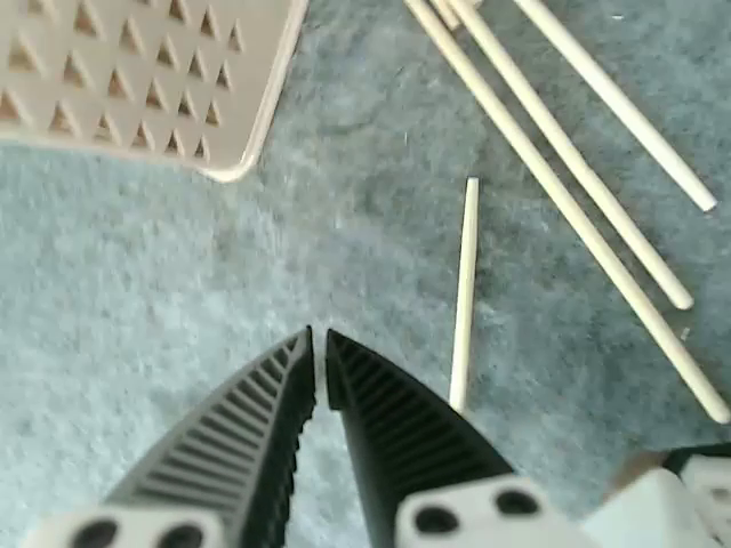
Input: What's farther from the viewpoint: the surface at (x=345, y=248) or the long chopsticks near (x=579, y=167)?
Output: surface at (x=345, y=248)
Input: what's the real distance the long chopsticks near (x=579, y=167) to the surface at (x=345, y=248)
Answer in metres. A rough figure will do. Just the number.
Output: 0.10
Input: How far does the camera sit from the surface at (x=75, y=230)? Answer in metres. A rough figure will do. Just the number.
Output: 0.33
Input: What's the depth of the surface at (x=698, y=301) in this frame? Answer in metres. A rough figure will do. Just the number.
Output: 0.17
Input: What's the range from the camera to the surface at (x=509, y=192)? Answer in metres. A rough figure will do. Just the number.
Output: 0.20
